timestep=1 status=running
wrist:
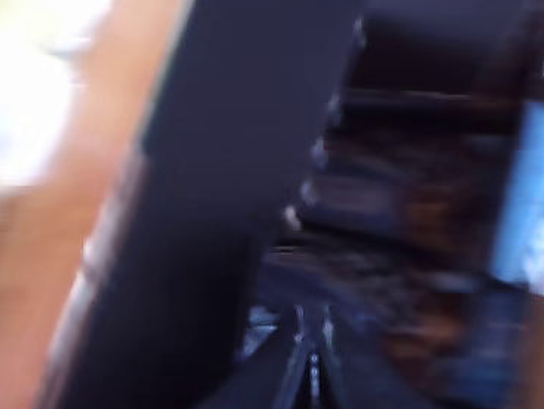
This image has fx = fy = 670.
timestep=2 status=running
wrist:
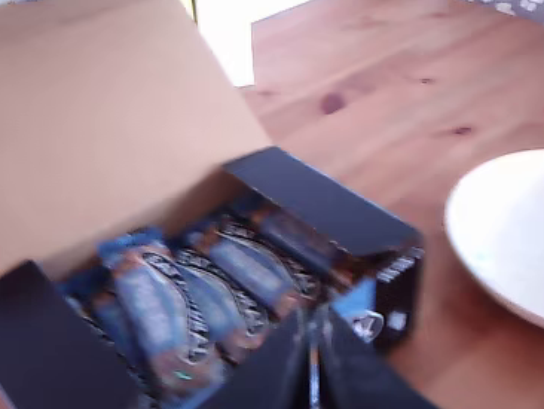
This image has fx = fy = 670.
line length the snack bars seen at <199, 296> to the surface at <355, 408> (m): 0.258
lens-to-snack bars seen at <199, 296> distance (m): 0.344
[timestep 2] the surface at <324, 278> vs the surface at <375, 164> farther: surface at <375, 164>
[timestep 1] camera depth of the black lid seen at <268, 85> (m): 0.113
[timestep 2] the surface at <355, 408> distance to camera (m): 0.092
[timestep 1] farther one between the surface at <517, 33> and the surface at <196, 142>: surface at <517, 33>
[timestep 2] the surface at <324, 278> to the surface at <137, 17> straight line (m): 0.233
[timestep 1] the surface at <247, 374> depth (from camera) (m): 0.103
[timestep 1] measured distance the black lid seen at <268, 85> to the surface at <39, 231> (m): 0.359
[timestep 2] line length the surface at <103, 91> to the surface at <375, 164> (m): 0.235
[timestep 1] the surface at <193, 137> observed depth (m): 0.108
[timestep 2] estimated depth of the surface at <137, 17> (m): 0.466
